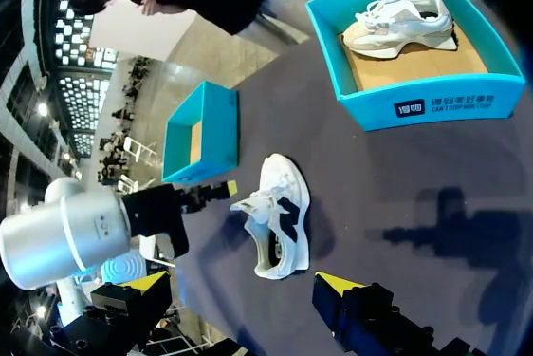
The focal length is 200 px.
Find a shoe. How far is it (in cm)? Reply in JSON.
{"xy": [277, 216], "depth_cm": 40.3}
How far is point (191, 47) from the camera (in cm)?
328.7
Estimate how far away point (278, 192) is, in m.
0.426
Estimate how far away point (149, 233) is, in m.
0.250
